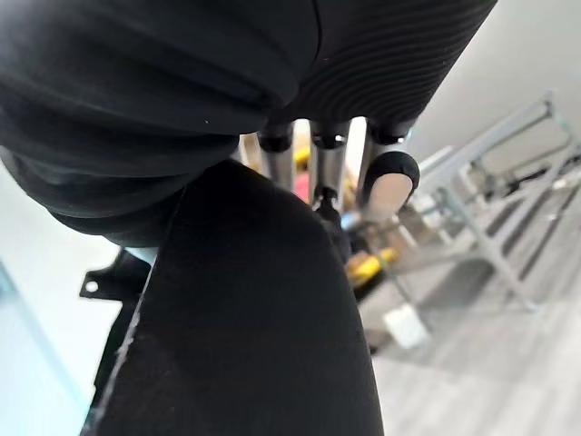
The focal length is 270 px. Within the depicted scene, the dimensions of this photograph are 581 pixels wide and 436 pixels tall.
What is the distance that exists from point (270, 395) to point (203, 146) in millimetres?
62

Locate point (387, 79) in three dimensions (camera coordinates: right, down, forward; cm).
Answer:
(2.9, -4.3, 7.8)

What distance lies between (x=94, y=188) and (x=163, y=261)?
0.024m

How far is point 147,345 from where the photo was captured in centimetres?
5.4

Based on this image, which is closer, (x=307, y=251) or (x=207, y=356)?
(x=207, y=356)

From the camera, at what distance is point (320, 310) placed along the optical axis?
0.274 feet

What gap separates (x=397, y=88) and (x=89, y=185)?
88 millimetres

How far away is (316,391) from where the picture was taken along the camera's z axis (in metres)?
0.069

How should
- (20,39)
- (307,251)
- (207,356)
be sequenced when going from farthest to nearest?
(307,251), (207,356), (20,39)

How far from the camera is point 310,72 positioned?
0.073m

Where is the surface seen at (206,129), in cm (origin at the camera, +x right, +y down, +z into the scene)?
(-1.7, -2.3, 6.3)

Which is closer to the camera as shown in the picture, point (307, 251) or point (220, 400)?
point (220, 400)

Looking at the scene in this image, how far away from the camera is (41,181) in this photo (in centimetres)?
6.8

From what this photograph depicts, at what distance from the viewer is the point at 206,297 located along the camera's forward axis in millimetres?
69

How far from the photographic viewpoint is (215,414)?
65 millimetres

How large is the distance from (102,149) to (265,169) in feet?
0.267

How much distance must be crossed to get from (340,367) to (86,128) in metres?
0.082

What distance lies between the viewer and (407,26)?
0.205 feet

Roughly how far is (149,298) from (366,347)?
6.7 cm

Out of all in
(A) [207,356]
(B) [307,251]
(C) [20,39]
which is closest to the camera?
(C) [20,39]

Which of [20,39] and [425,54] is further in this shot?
[425,54]

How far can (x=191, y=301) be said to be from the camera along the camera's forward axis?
2.61 inches

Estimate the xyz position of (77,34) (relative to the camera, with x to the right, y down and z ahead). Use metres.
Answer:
(-0.032, -0.031, 0.043)
